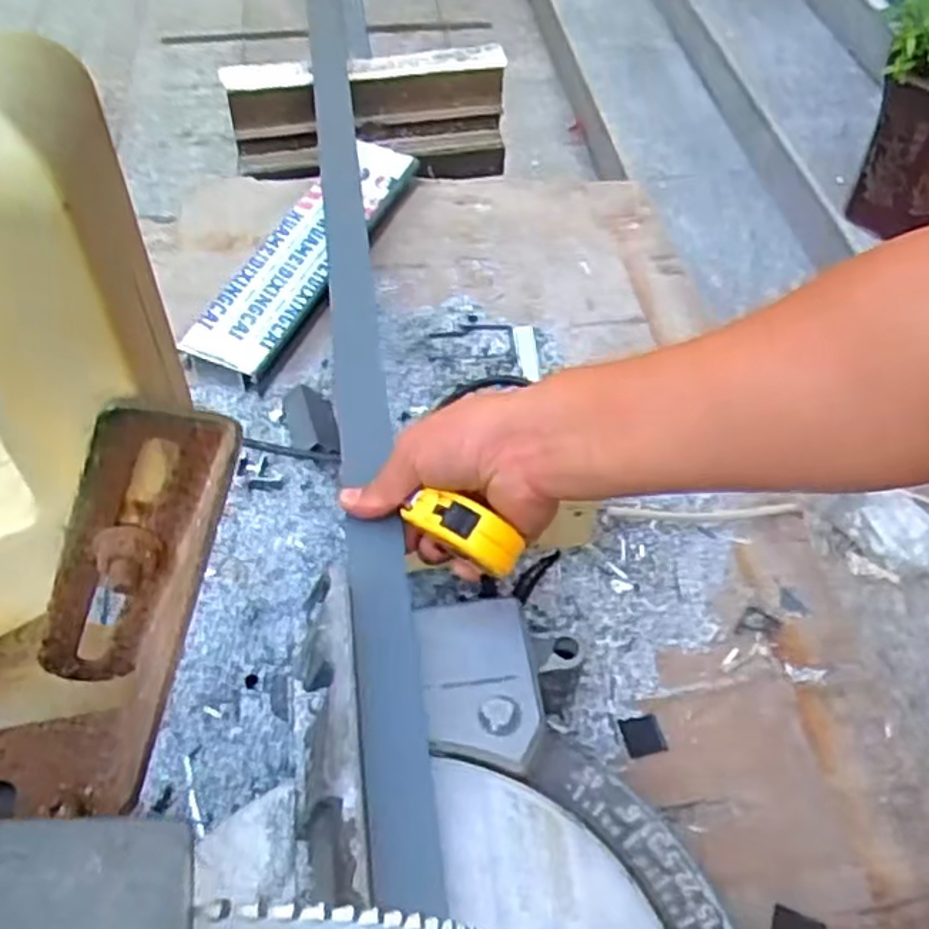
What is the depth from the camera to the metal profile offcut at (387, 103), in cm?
100.2
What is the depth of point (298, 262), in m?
0.820
